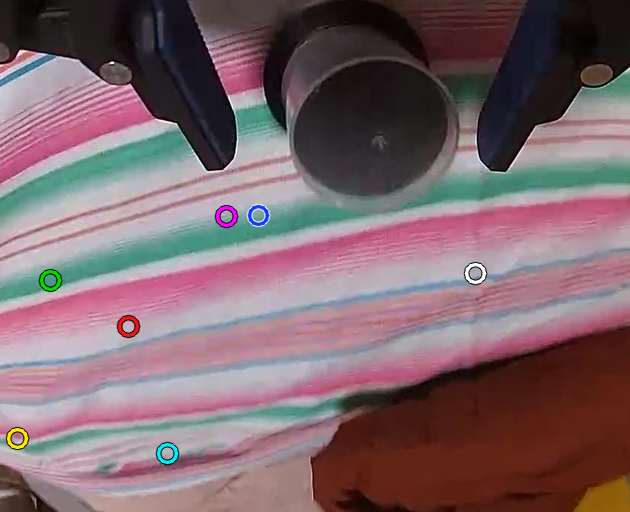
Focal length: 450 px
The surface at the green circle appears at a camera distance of 0.197 m.
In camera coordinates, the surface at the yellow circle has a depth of 0.275 m.
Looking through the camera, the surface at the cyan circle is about 0.297 m away.
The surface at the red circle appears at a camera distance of 0.218 m.
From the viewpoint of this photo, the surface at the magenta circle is 0.186 m away.
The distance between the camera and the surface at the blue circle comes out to 0.187 m.
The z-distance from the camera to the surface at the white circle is 0.213 m.
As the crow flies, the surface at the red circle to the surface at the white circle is 0.180 m.
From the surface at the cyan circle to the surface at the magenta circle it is 0.209 m.
